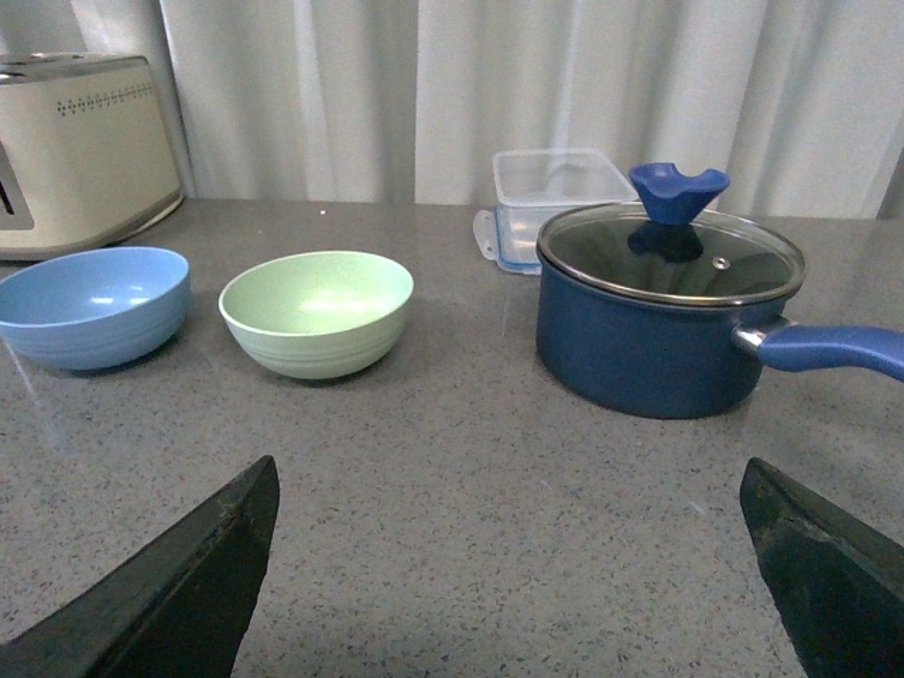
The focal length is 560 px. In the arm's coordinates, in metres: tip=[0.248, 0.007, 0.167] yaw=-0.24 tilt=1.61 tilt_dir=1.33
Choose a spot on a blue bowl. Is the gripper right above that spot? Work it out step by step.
Blue bowl: at (105, 328)
Where the gripper would land: below the picture
Error right in the picture ≈ -0.238 m
Error up in the picture ≈ 0.248 m
Picture right, in the arm's axes = (cos(yaw), sin(yaw)) = (cos(-0.24), sin(-0.24)) = (0.971, -0.238)
Picture up, in the arm's axes = (-sin(yaw), cos(yaw)) = (0.238, 0.971)
Move = error right × picture right + error up × picture up = -0.238 × (0.971, -0.238) + 0.248 × (0.238, 0.971) = (-0.172, 0.297) m
Target = tip + move = (0.248, 0.007) + (-0.172, 0.297) = (0.076, 0.304) m
Distance to move = √((-0.172)² + 0.297²) = 0.343 m
Lined up (within 0.02 m)? 0.343 ≥ 0.02, so no
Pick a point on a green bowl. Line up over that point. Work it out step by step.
Green bowl: at (315, 314)
Where the gripper would land: below the picture
Error right in the picture ≈ -0.121 m
Error up in the picture ≈ 0.326 m
Picture right, in the arm's axes = (cos(yaw), sin(yaw)) = (cos(-0.24), sin(-0.24)) = (0.971, -0.238)
Picture up, in the arm's axes = (-sin(yaw), cos(yaw)) = (0.238, 0.971)
Move = error right × picture right + error up × picture up = -0.121 × (0.971, -0.238) + 0.326 × (0.238, 0.971) = (-0.040, 0.345) m
Target = tip + move = (0.248, 0.007) + (-0.040, 0.345) = (0.208, 0.352) m
Distance to move = √((-0.040)² + 0.345²) = 0.347 m
Lined up already (within 0.02 m)? 0.347 ≥ 0.02, so no
